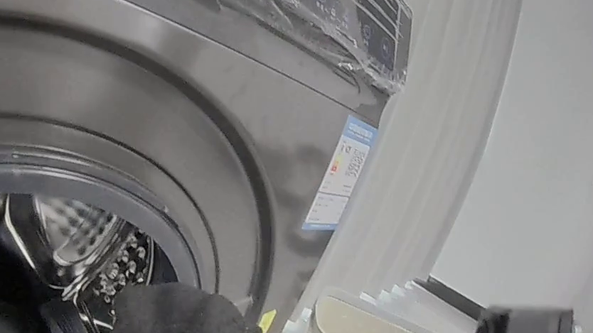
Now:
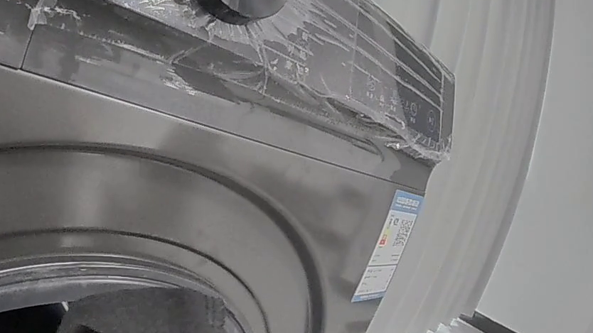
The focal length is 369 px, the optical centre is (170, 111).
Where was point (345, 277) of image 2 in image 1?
[294, 197]
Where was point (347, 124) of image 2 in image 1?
[297, 33]
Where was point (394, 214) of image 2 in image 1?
[346, 141]
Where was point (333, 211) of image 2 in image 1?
[282, 125]
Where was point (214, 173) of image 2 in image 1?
[155, 63]
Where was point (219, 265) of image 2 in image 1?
[162, 169]
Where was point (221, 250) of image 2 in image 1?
[164, 151]
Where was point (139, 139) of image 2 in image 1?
[78, 17]
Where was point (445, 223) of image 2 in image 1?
[403, 183]
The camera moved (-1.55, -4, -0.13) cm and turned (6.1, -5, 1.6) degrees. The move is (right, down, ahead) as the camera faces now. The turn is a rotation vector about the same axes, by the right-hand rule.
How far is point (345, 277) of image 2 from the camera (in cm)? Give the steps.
Match in image 1: (294, 197)
Lens distortion: too large to triangulate
Depth by eye ≈ 28.3 cm
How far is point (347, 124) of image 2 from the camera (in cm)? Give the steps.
Match in image 1: (297, 33)
Lens distortion: too large to triangulate
Depth by eye ≈ 23.9 cm
